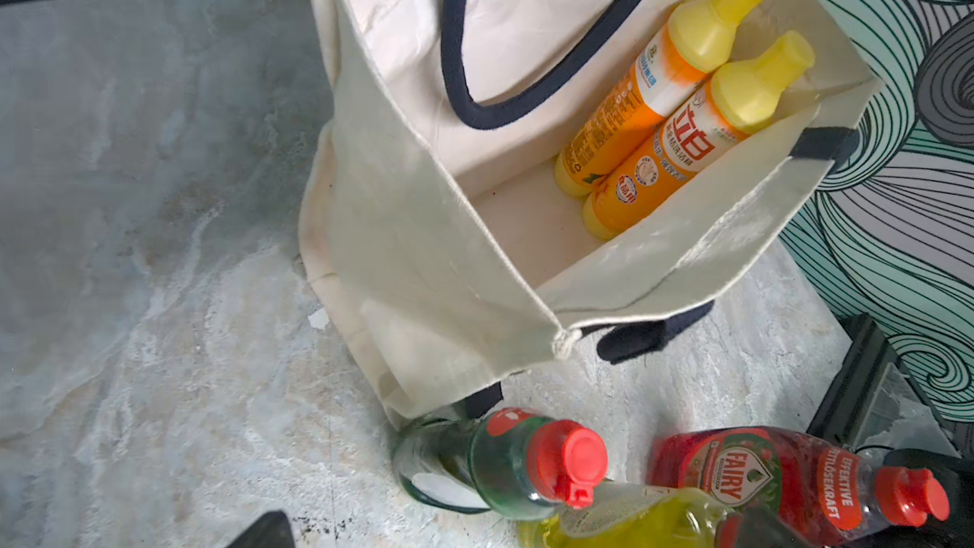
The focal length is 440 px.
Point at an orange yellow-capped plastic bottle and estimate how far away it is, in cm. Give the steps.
Position in the image: (691, 47)
Edge pixels: (639, 55), (683, 100)
Size in pixels = sqrt((683 - 639)**2 + (100 - 55)**2) = 63 px
Actual size ~ 5.0 cm
Distance from the camera = focal length * actual size / size in pixels = 440 * 5.0 / 63 = 34.9 cm
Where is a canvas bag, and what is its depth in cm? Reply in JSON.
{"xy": [462, 275], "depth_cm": 15.7}
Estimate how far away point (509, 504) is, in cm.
20.3
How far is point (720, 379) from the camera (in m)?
0.495
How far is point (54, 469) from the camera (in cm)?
26.1
